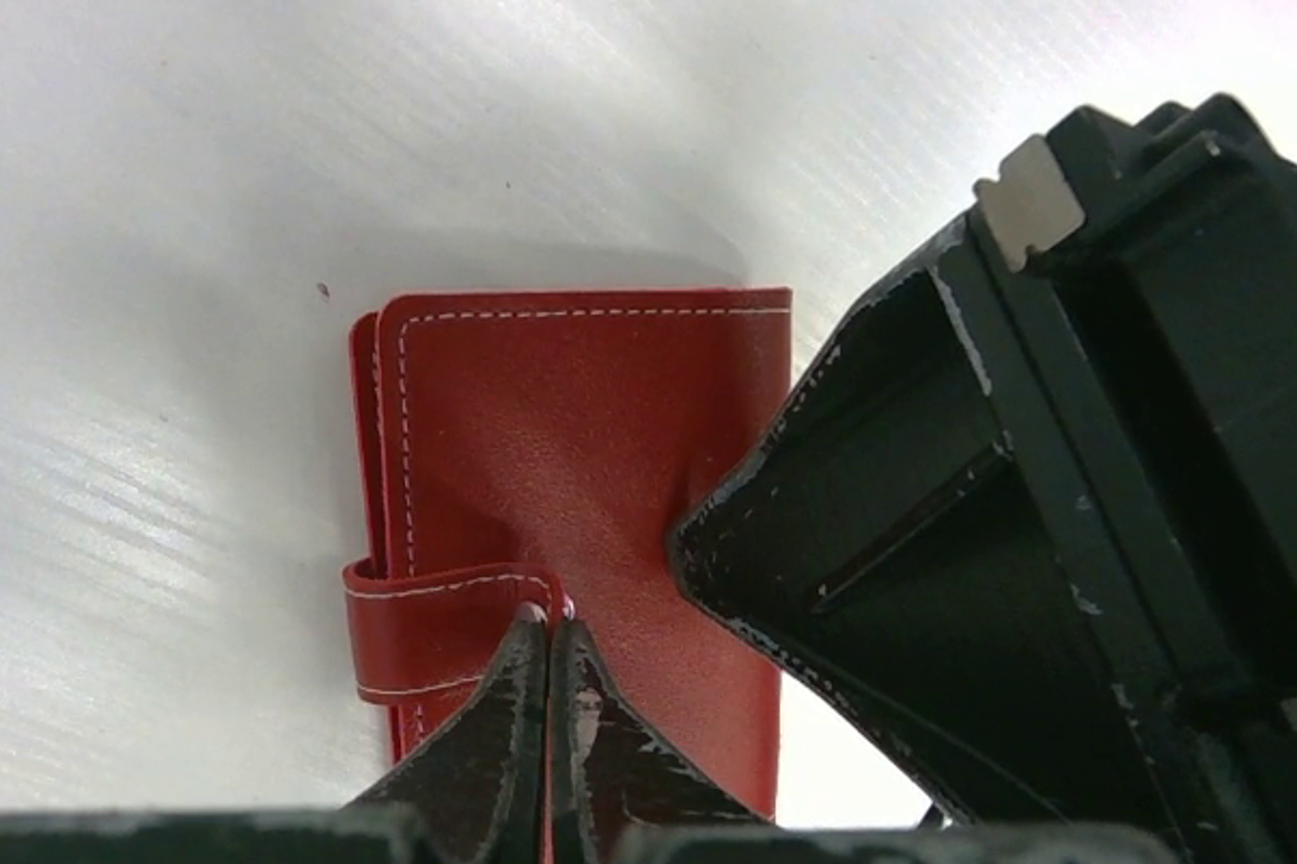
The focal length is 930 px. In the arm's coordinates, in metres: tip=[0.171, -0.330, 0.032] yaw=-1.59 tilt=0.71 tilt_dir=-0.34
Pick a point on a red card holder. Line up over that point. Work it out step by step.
Red card holder: pixel (563, 408)
Spot straight below the gripper: (514, 591)
Gap right in the picture: about 0.005 m
Gap up in the picture: about 0.035 m
Picture right, in the arm's axes = (cos(yaw), sin(yaw)) = (cos(-1.59), sin(-1.59)) = (-0.019, -1.000)
Picture up, in the arm's axes = (-sin(yaw), cos(yaw)) = (1.000, -0.019)
Move = gap right * picture right + gap up * picture up = 0.005 * (-0.019, -1.000) + 0.035 * (1.000, -0.019) = (0.035, -0.006) m
Target = tip + move = (0.171, -0.330) + (0.035, -0.006) = (0.206, -0.336) m
Distance to move = sqrt(0.035^2 + (-0.006)^2) = 0.036 m
Lined up before the move (within 0.02 m)? 0.036 >= 0.02, so no
